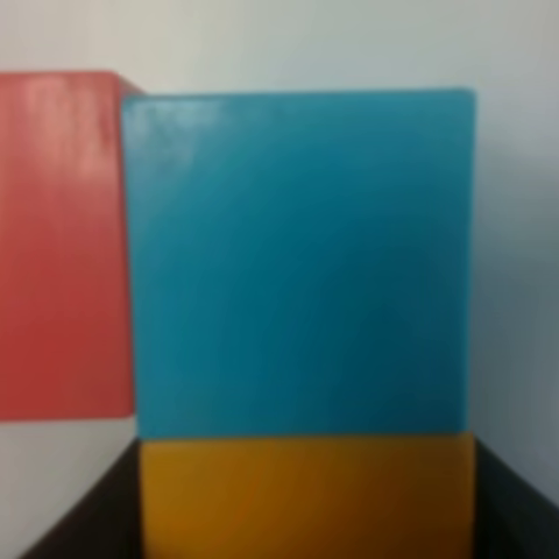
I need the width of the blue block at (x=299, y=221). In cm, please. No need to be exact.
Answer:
4
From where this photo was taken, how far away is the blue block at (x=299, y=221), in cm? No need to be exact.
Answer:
8
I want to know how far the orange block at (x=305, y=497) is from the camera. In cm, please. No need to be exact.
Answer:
9
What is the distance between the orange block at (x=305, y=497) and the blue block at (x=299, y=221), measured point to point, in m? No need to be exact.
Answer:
0.03
